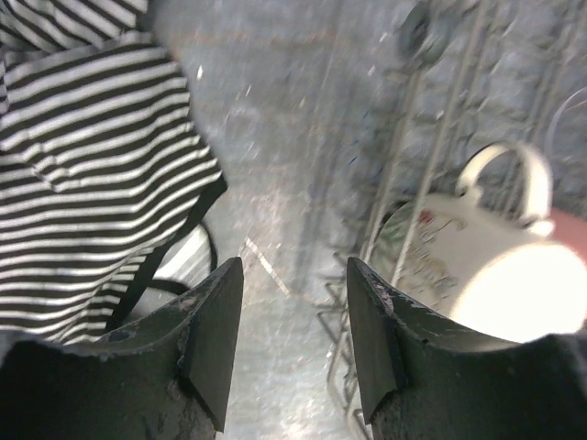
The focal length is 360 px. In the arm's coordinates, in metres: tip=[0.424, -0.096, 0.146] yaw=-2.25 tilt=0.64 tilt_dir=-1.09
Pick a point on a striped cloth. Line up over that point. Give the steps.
Striped cloth: at (92, 183)
Where the gripper would land: (245, 196)
Error right in the image ≈ -0.091 m
Error up in the image ≈ 0.023 m
Image right, in the arm's axes = (cos(yaw), sin(yaw)) = (cos(-2.25), sin(-2.25)) = (-0.628, -0.778)
Image up, in the arm's axes = (-sin(yaw), cos(yaw)) = (0.778, -0.628)
Move = error right * image right + error up * image up = -0.091 * (-0.628, -0.778) + 0.023 * (0.778, -0.628) = (0.075, 0.056) m
Goal = tip + move = (0.424, -0.096) + (0.075, 0.056) = (0.499, -0.040) m
Distance to move = sqrt(0.075^2 + 0.056^2) = 0.094 m
Lined up before moving (within 0.02 m)? 0.094 >= 0.02, so no
